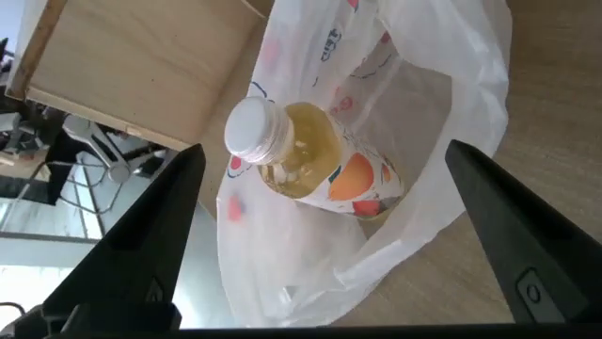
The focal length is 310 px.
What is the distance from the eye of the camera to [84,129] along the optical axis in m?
1.378

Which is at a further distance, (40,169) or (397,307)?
(40,169)

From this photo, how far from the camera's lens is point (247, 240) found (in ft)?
0.877

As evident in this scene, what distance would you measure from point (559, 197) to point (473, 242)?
6.6 cm

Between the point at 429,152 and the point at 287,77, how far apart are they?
5.68 inches

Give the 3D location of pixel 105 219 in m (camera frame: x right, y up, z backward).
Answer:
(-1.597, -0.418, -2.487)

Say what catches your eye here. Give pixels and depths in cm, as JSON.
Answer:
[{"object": "bag", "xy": [404, 75], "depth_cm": 32.4}, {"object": "bottle", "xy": [315, 160], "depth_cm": 19.1}]

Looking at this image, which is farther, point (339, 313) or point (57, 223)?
point (57, 223)

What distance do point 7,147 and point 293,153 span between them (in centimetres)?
151.2

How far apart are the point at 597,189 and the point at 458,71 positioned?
0.128m

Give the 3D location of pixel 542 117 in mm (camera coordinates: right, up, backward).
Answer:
(190, 41, -239)

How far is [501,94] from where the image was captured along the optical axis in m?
0.214

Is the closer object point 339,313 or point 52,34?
point 339,313

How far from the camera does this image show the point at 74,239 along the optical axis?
2.280 metres

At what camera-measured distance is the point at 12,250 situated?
203.2cm

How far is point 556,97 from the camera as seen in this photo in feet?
0.777

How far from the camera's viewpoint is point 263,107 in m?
0.173

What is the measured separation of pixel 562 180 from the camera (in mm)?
220
